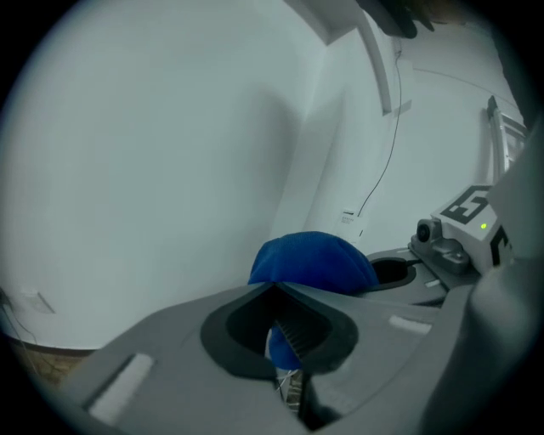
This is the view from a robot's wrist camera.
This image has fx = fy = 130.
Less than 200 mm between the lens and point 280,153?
no

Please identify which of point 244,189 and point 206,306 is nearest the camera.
point 206,306

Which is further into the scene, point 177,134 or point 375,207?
point 375,207

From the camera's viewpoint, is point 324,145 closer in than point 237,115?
no

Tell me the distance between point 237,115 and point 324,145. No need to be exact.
about 257 mm

